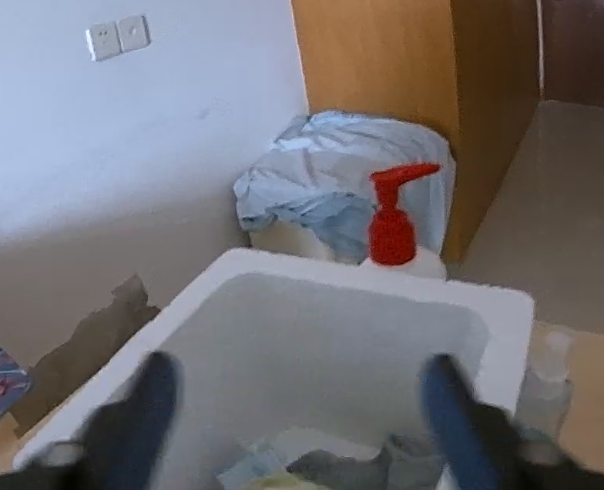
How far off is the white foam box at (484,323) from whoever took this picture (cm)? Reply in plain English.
Its depth is about 19.5 centimeters.
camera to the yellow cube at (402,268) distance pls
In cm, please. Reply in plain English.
I don't see the yellow cube anywhere in the frame.
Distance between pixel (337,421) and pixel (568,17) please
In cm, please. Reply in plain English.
Estimated: 376.1 centimeters.
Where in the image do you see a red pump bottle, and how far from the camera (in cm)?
(395,219), 26.2 centimeters
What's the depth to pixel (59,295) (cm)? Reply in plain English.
103.7 centimeters.
